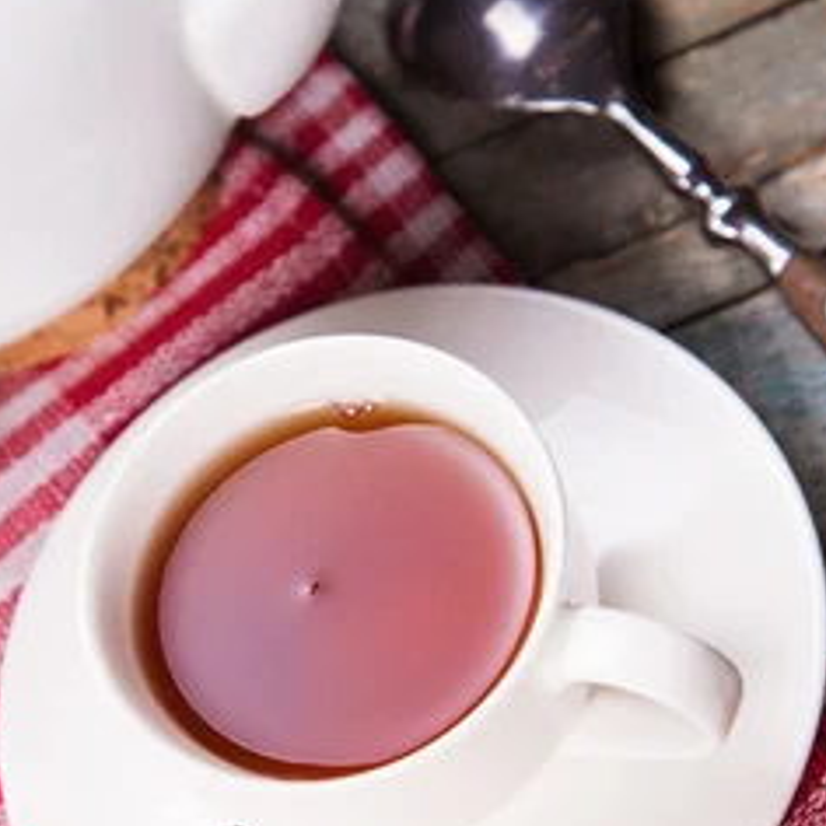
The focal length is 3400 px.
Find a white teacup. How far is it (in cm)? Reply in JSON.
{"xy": [495, 722], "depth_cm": 55.9}
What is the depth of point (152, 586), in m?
0.600
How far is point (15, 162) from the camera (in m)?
0.590
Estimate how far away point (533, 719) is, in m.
0.566
